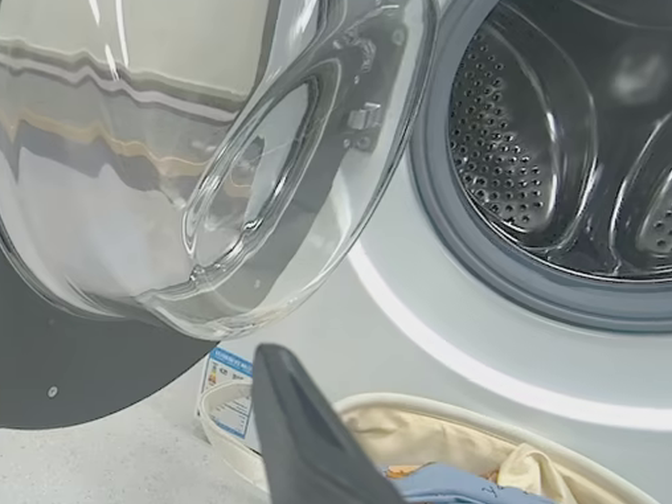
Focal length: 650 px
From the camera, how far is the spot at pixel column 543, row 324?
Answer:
0.652 m.
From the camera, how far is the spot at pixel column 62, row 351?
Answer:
0.358 m.
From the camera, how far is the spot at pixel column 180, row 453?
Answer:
0.810 m.
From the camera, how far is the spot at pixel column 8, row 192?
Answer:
0.284 m.
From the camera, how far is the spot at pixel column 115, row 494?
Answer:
0.715 m.
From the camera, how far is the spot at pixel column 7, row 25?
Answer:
0.258 m.
